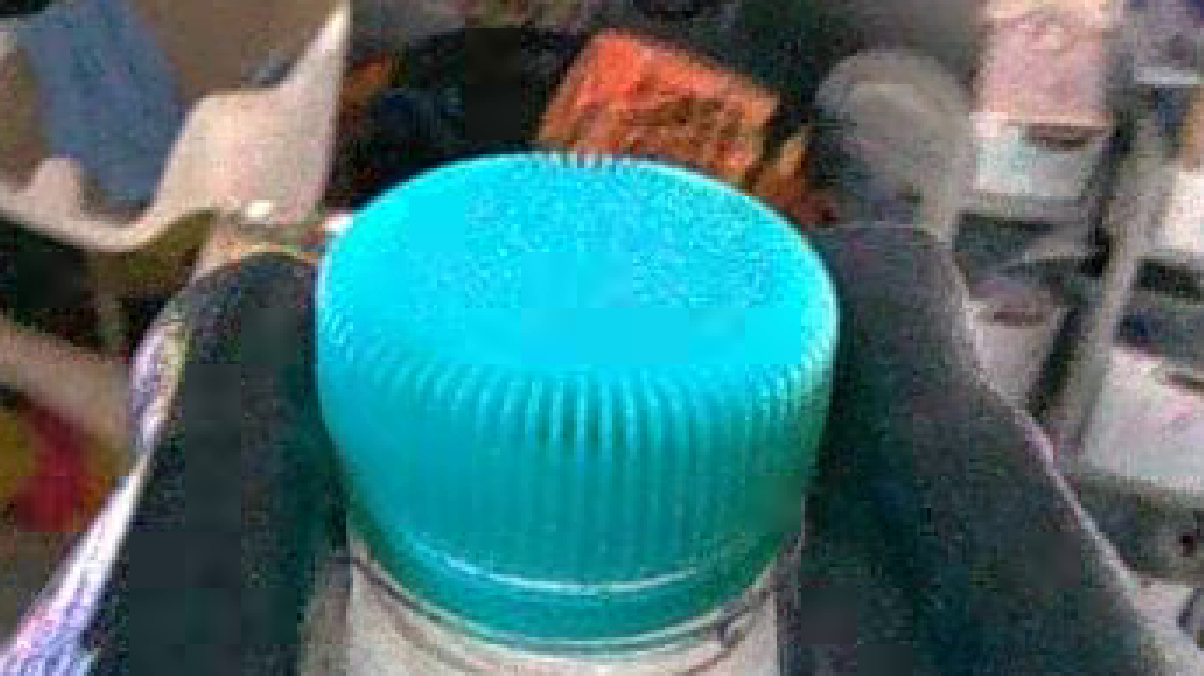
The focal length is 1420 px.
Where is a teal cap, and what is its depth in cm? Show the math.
Position in the image: (572, 387)
Edge pixels: (320, 402), (827, 402)
Span in the image = 827 − 320 = 507 px
Physical span ≈ 2.8 cm
Depth = focal length × physical span ÷ span in the image = 1420 × 2.8 ÷ 507 = 7.8 cm
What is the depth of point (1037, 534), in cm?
6.7
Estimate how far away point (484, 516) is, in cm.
7.5
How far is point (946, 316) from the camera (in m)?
0.08
